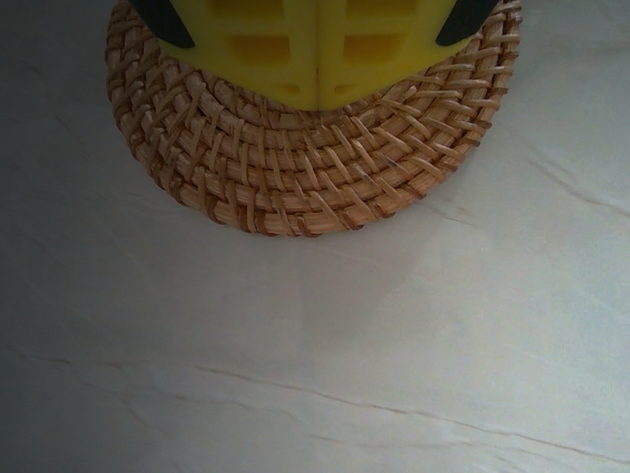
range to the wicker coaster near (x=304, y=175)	87 mm
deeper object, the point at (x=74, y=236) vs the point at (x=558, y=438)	The point at (x=74, y=236)
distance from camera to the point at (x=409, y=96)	89 mm
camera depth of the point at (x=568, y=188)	85 mm
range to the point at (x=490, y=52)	88 mm
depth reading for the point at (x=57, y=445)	89 mm
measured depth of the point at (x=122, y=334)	92 mm
